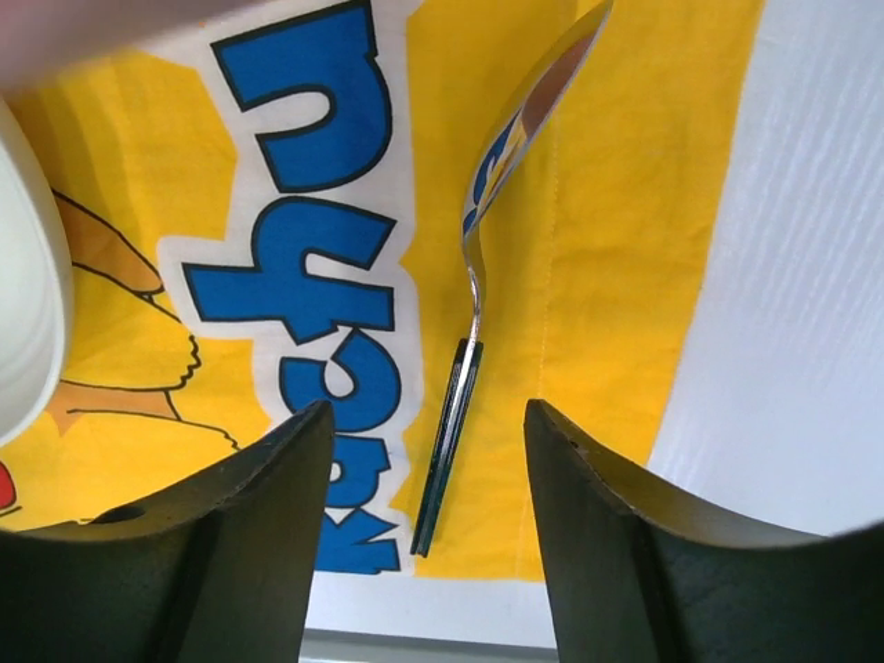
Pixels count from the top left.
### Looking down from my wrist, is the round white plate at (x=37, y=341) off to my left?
Yep.

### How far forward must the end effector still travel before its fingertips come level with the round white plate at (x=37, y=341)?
About 3.4 cm.

